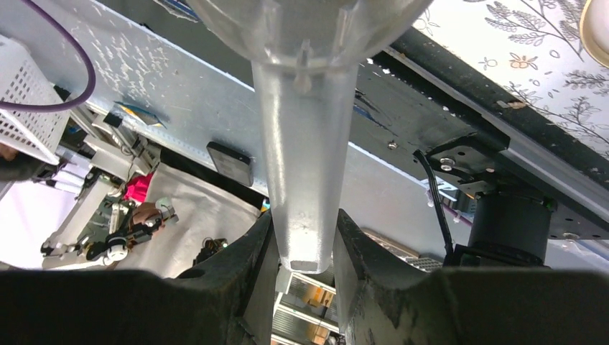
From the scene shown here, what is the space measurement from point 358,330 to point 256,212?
948 millimetres

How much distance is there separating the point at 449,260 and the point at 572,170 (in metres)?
0.137

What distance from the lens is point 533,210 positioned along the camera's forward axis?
0.275 m

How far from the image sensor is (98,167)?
0.845 meters

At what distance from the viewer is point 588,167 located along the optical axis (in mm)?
269

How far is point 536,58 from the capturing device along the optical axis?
0.581 feet

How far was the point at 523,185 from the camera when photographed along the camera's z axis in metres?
0.278

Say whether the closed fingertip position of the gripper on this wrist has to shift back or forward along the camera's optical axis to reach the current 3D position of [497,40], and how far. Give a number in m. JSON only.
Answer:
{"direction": "forward", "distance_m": 0.027}

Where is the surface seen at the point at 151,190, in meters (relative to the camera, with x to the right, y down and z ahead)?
(-0.475, 0.044, 0.939)

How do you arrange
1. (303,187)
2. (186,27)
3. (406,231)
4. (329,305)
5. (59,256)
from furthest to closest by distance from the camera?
(329,305) → (59,256) → (406,231) → (186,27) → (303,187)

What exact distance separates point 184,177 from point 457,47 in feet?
2.819

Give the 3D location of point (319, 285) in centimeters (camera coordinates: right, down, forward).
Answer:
(13.6, 125.9, 356.9)

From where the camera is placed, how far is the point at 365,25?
2.38 inches

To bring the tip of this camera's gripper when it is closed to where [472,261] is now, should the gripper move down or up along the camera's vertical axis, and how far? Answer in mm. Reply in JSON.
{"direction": "down", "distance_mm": 54}

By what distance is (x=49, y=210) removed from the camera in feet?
8.631

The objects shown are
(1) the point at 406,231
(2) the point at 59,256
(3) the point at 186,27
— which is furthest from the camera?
(2) the point at 59,256

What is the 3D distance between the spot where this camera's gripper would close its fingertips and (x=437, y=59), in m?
0.160

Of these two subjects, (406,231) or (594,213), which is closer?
(594,213)

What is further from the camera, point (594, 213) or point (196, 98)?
point (196, 98)

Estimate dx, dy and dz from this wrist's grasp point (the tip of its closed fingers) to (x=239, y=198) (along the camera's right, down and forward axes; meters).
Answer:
(-0.209, 0.049, 0.812)

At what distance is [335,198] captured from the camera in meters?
0.105

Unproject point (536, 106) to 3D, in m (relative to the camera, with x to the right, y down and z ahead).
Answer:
(0.155, -0.047, 0.208)

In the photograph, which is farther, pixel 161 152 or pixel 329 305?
pixel 329 305

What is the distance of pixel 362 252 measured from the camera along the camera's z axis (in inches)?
3.49

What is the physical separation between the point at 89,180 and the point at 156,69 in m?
0.671

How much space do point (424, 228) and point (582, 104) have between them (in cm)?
36.0

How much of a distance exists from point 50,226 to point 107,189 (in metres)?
2.469
